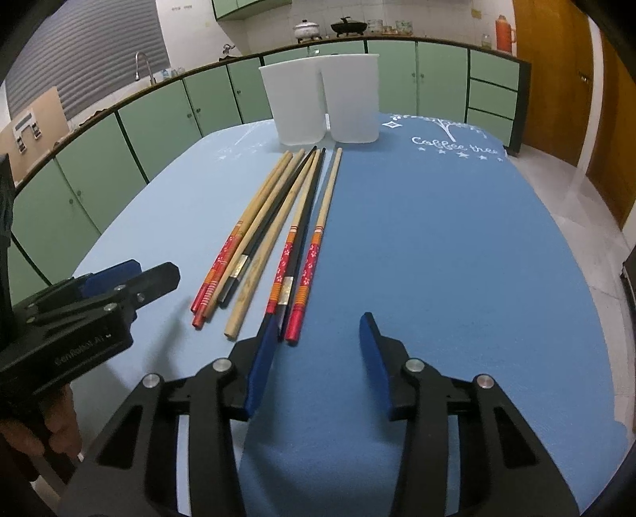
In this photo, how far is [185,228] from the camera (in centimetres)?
22.0

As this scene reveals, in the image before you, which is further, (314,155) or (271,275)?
(314,155)

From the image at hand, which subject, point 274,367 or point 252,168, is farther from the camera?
point 252,168

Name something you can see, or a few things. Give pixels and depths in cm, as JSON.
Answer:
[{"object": "darker blue mat", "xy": [437, 239], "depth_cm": 16.5}]

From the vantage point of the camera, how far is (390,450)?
3.26 inches

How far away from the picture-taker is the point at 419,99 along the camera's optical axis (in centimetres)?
138.0

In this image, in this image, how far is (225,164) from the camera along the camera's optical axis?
311 mm

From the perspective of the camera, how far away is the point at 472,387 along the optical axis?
0.06 meters

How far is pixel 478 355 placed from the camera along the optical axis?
105 millimetres

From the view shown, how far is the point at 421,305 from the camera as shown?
5.20 inches

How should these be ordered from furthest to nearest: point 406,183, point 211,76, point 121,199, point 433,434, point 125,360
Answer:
point 211,76 → point 121,199 → point 406,183 → point 125,360 → point 433,434

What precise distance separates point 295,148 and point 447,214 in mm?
218

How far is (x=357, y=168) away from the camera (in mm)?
247

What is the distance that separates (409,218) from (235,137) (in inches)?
14.50

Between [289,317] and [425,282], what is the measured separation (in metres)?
0.09

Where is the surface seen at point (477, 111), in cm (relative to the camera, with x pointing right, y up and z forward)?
(112.3, 105.2, 121.0)

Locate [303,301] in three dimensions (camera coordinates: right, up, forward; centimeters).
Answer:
(-0.9, -2.4, 14.1)

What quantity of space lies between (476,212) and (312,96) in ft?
0.78
